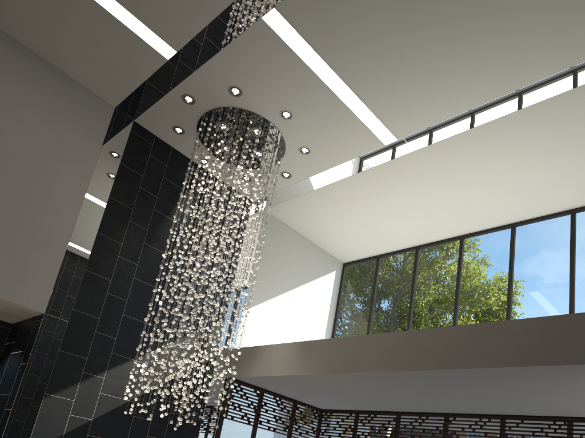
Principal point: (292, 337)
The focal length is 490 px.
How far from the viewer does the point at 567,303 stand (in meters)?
6.95

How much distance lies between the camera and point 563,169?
6554 mm

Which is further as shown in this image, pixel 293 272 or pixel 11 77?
pixel 293 272

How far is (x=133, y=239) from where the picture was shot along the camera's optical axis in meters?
7.01

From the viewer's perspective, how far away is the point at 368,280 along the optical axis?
32.0ft

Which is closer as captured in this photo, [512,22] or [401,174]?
[512,22]

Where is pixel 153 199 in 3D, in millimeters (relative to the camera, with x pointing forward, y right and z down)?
(7292, -2051, -2035)

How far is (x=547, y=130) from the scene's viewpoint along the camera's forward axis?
19.6 ft

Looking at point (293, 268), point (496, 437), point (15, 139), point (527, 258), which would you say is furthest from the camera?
point (293, 268)

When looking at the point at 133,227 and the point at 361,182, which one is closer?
the point at 133,227

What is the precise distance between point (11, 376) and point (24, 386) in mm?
458

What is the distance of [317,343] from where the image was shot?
6.81 meters

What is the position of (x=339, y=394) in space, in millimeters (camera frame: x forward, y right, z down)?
(7679, 735, 894)

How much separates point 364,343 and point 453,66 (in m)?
3.26

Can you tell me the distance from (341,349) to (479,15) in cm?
387

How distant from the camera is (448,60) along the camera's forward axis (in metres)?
5.29

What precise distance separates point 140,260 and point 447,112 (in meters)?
4.51

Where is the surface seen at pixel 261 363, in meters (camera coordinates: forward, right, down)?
(7.52, -0.48, 0.40)

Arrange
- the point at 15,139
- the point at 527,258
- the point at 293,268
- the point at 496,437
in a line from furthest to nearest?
the point at 293,268
the point at 527,258
the point at 496,437
the point at 15,139

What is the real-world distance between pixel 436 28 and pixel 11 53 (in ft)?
16.5

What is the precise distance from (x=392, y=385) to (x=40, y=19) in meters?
6.11

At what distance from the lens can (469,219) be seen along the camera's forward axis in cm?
804

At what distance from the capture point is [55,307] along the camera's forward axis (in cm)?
617
